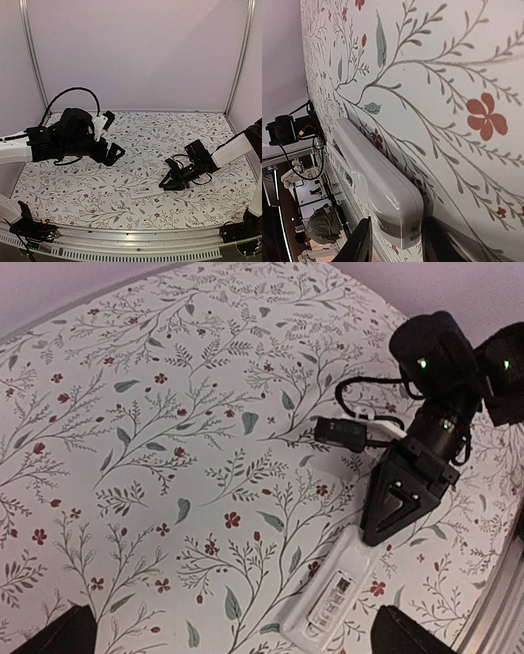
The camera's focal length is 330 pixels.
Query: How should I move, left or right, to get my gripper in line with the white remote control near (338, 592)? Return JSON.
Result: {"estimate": "right"}
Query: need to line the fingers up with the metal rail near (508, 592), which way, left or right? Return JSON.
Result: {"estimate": "right"}
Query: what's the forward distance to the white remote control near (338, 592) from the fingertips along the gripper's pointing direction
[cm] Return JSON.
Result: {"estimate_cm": 14.7}
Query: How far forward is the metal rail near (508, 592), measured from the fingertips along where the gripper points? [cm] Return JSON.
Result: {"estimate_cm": 14.6}
